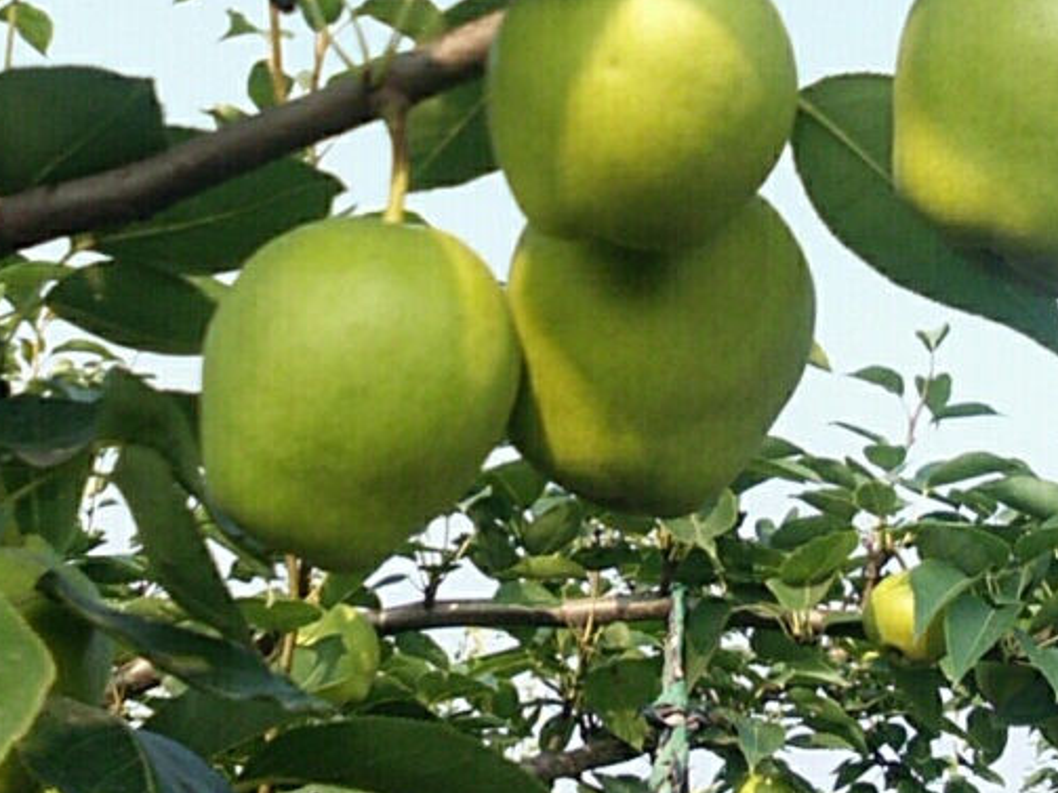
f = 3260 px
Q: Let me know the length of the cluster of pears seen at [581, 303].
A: approximately 0.166 m
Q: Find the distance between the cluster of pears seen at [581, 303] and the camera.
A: approximately 0.767 m
